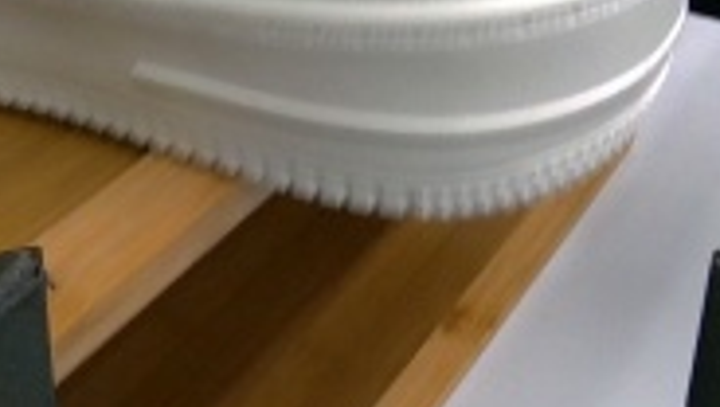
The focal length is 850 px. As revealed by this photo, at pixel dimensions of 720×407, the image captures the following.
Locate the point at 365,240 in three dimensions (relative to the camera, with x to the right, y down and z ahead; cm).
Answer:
(0.2, 1.8, 40.5)

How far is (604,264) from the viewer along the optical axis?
0.402 metres

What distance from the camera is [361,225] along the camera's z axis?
41.2 centimetres

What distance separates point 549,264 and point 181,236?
0.906 feet

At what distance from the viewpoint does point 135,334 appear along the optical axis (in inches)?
14.31

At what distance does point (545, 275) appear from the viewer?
39.6 cm

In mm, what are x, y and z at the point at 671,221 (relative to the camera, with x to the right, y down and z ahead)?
(150, 9, 424)

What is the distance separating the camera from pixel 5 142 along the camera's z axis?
6.87 inches

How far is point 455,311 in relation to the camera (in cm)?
36.9

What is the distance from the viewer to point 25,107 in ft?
0.592

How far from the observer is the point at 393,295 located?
38.0cm

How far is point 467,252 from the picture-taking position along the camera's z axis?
399 mm

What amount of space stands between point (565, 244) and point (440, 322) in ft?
0.271

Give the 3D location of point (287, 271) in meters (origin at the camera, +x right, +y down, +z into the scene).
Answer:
(-0.034, 0.032, 0.391)

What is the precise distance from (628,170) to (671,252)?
0.059m

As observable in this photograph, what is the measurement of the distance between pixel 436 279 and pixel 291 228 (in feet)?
0.246
